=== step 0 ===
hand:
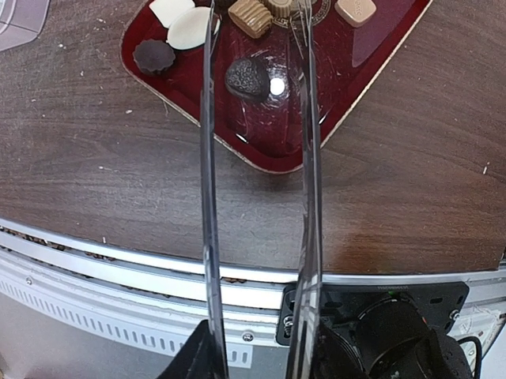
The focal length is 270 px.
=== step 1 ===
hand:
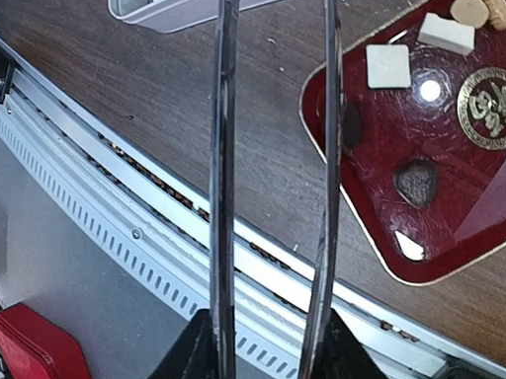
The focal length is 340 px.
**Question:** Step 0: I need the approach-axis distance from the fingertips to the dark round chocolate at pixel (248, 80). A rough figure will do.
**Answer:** The approach-axis offset between the TCP and the dark round chocolate at pixel (248, 80) is 12 centimeters.

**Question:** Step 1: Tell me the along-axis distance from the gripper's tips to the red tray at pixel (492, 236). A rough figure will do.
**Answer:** The red tray at pixel (492, 236) lies ahead of the gripper tips, along the gripper axis, by 8 centimeters.

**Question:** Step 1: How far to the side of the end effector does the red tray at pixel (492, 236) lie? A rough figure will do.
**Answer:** Centering the tool tip on the red tray at pixel (492, 236) calls for a sideways translation of 16 centimeters to the right.

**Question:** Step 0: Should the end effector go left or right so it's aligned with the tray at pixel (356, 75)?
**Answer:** To center on the tray at pixel (356, 75), the arm must translate right.

